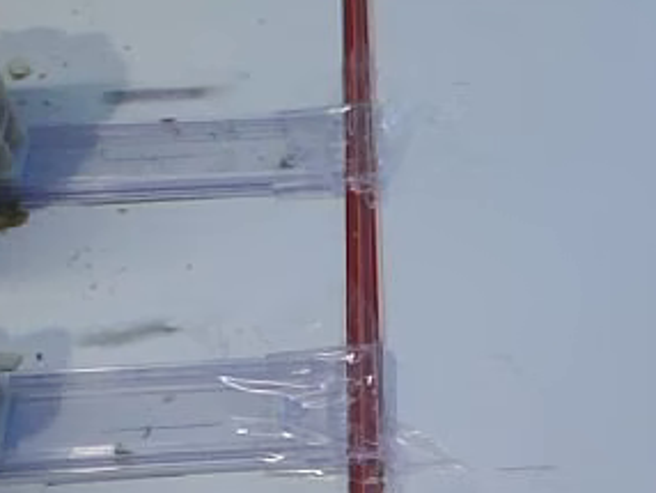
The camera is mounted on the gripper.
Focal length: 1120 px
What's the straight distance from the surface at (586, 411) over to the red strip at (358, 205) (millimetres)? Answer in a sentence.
The distance separating the surface at (586, 411) and the red strip at (358, 205) is roughly 102 mm.
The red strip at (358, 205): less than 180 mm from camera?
no
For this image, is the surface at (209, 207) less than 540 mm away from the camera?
yes
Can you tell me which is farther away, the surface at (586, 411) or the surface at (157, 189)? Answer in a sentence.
Checking the surface at (586, 411) against the surface at (157, 189), the farther from the camera turns out to be the surface at (157, 189).
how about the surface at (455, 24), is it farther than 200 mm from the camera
yes
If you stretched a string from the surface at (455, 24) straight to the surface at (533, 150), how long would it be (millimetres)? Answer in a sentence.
The 3D distance between the surface at (455, 24) and the surface at (533, 150) comes to 70 mm.
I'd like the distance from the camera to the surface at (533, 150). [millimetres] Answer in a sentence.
The estimated depth of the surface at (533, 150) from the camera is 376 mm.
